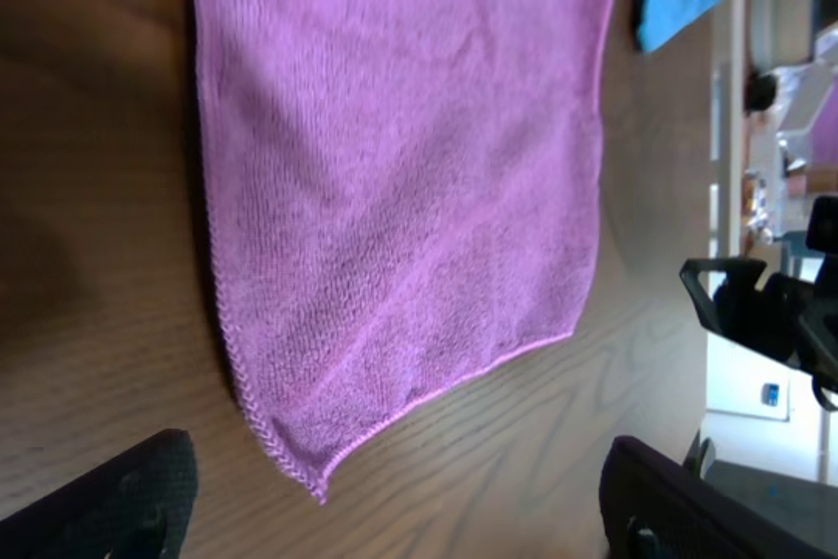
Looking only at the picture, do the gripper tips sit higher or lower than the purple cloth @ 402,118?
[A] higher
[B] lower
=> B
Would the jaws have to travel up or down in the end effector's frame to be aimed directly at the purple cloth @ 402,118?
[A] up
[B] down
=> A
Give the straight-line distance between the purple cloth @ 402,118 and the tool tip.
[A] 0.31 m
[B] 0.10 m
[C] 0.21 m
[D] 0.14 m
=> D
